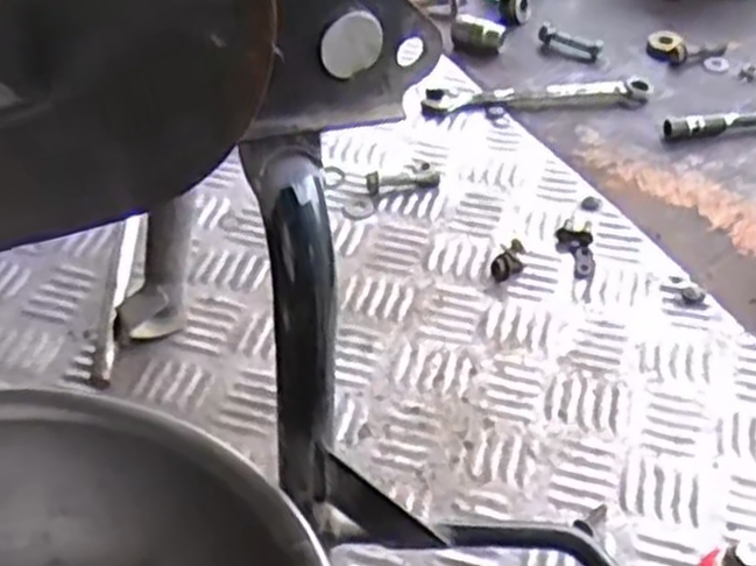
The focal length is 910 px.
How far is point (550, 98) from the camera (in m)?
0.636
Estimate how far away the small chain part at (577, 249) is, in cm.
54.2
